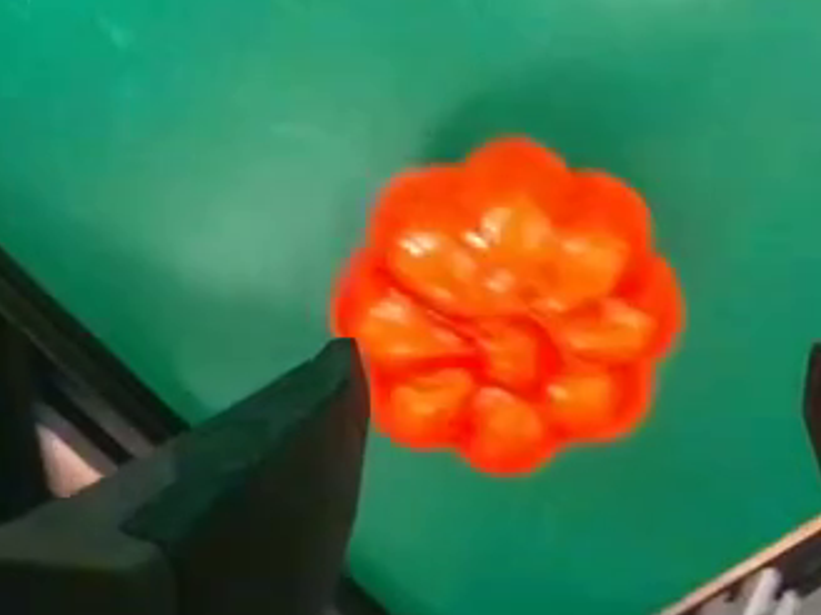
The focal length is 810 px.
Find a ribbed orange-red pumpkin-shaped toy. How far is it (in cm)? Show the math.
Position in the image: (509, 301)
Edges: (450, 164), (559, 451)
Size in the image = √((559 − 450)² + (451 − 164)²) = 307 px
Physical size ≈ 7.1 cm
Distance = focal length × physical size ÷ size in the image = 810 × 7.1 ÷ 307 = 18.7 cm
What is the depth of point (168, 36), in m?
0.212
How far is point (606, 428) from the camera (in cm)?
18.7
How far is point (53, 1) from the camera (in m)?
0.208
